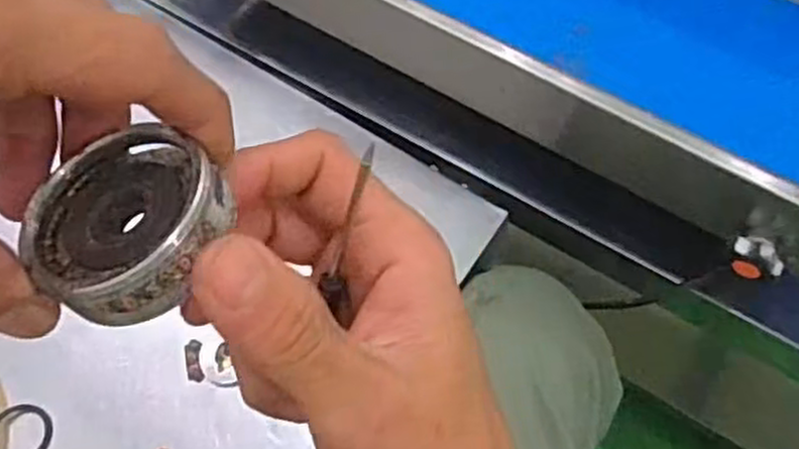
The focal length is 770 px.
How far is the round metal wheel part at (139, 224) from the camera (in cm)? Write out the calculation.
Opposite edges: (184, 135), (69, 311)
True size ≈ 5.1 cm
Size in the image = √((184 - 69)² + (311 - 135)²) = 210 px
Depth = focal length · true size / size in the image = 770 · 5.1 / 210 = 18.7 cm
